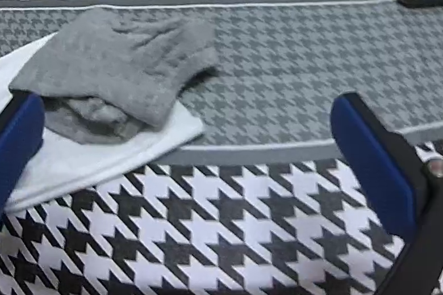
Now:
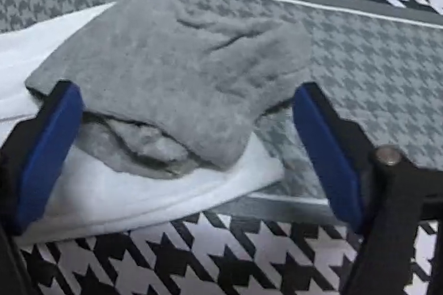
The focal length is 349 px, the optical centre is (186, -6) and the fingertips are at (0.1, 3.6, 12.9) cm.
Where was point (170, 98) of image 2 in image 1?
[109, 79]
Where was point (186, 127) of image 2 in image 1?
[120, 96]
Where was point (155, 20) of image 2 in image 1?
[96, 31]
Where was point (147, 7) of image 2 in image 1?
[89, 23]
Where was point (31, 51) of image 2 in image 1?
[11, 69]
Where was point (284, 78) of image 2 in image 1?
[192, 56]
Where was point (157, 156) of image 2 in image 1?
[103, 119]
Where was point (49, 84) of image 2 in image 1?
[25, 83]
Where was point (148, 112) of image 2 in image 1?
[93, 88]
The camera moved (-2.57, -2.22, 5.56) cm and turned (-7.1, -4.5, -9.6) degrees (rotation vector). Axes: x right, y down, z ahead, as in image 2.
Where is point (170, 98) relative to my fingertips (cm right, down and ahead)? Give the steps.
Same point in image 1: (109, 79)
Lens distortion: small
Corrected for the turn = (109, 79) rotated by (7.1, 4.5, 9.6) degrees = (129, 22)
Parallax in y = 22 - 98 = -76 px
Pixels from centre = 22 - (-6) = 28 px
Depth = (focal length · move down - pixels from centre · move ahead) / parallax = (349 · (-2.22) - 28 · 5.56) / (-76) = (-774.78 - 155.68) / (-76) = -930.46 / (-76) = 12.2 cm
Right of the camera = (x - centre x) · depth / focal length = (170 - 186) · 12.2 / 349 = -0.6 cm
Down from the camera = (y - centre y) · depth / focal length = (98 - (-6)) · 12.2 / 349 = 3.6 cm
Offset = (right, down, depth) - fingertips = (-0.6, 3.6, 12.2) - (0.1, 3.6, 12.9) = (-0.7, 0.0, -0.7) cm
If I closed now, would that point be between the fingertips? yes
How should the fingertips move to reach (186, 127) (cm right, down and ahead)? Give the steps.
Same point in image 1: (120, 96)
Lens distortion: small
Corrected for the turn = (120, 96) rotated by (7.1, 4.5, 9.6) degrees = (137, 40)
Parallax in y = 40 - 127 = -87 px
Pixels from centre = 40 - (-6) = 46 px
Depth = (focal length · move down - pixels from centre · move ahead) / parallax = (349 · (-2.22) - 46 · 5.56) / (-87) = (-774.78 - 255.76) / (-87) = -1030.54 / (-87) = 11.8 cm
Right of the camera ≈ 0.0 cm
Down from the camera ≈ 4.8 cm
Offset = (right, down, depth) - fingertips = (0.0, 4.8, 11.8) - (0.1, 3.6, 12.9) = (-0.1, 1.2, -1.1) cm
If I closed now, would that point be between the fingertips? yes
